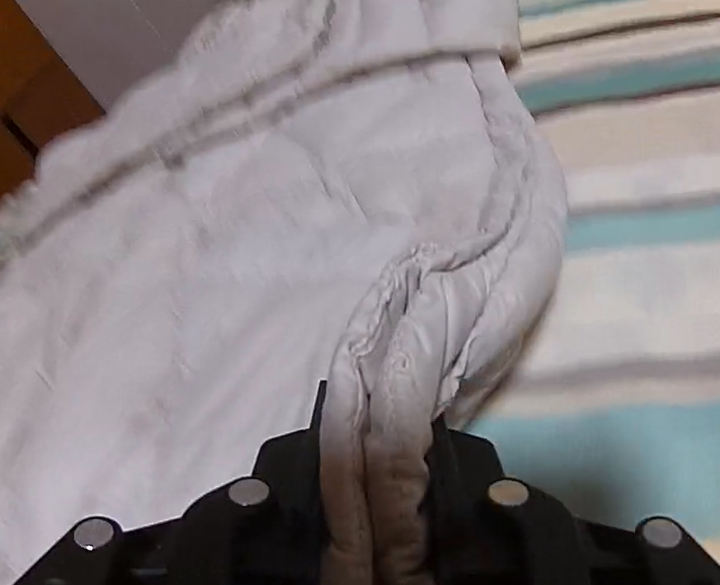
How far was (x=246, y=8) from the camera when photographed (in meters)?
0.461

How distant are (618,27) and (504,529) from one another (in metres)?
0.307

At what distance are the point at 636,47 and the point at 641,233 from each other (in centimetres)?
15.1

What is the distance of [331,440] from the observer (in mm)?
97

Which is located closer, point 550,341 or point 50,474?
point 550,341

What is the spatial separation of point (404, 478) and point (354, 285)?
0.333ft

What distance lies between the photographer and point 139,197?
1.055 ft

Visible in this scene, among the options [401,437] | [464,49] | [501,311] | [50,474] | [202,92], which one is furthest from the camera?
[202,92]

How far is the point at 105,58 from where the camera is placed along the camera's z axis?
59.52 inches

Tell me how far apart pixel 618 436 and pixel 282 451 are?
0.308ft

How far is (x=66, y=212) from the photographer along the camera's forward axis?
1.250ft

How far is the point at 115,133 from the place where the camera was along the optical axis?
45.6 cm

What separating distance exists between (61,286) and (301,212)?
177 mm

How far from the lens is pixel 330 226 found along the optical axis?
215 mm

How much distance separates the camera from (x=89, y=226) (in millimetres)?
331

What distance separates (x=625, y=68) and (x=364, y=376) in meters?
0.234

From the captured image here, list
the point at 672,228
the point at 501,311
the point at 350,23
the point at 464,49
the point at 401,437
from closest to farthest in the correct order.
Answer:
the point at 401,437 < the point at 501,311 < the point at 672,228 < the point at 464,49 < the point at 350,23

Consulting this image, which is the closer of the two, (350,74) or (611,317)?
(611,317)

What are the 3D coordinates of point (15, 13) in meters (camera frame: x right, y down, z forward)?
(-1.251, -0.984, 1.310)

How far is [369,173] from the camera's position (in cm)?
22.8

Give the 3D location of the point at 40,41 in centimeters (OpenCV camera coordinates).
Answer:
(-117.6, -90.1, 142.4)

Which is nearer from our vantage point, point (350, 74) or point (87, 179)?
point (350, 74)

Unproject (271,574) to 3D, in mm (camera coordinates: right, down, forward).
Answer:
(-13, 42, 67)
